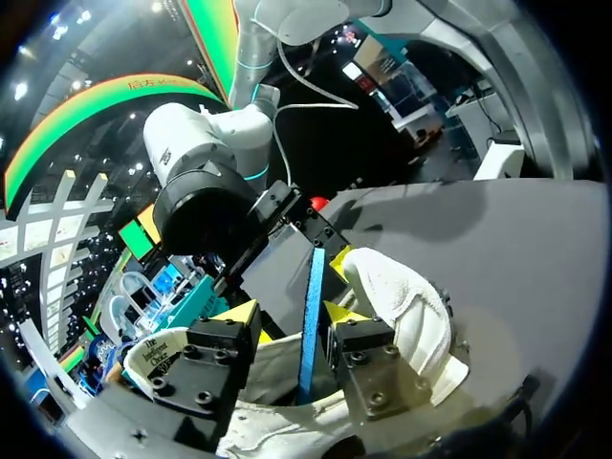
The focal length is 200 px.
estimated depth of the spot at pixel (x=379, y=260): 0.10 m
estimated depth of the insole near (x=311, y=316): 0.10 m
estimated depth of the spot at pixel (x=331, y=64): 2.29 m
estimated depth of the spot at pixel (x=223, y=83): 3.58 m
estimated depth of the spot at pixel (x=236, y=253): 0.18 m
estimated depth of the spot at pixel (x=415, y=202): 0.34 m
